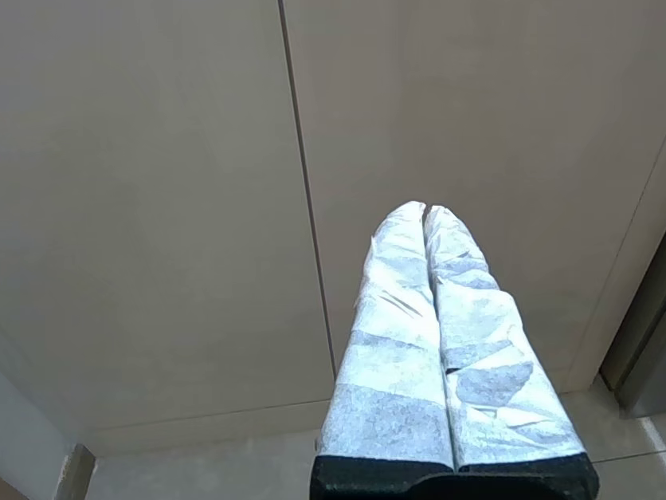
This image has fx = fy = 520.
Q: How far apart, point to point, are the surface at (163,114) and the surface at (45,452)?
A: ~0.845 metres
Q: Determine whether the surface at (0,252) is located at a distance greater than 1 metre from the camera. Return a boolean.
A: false
Q: Please tell me the depth of the surface at (70,50) as seen from the camera.
A: ~0.594 metres
Q: What's the distance from my viewpoint to the surface at (198,364)?
A: ~1.032 metres
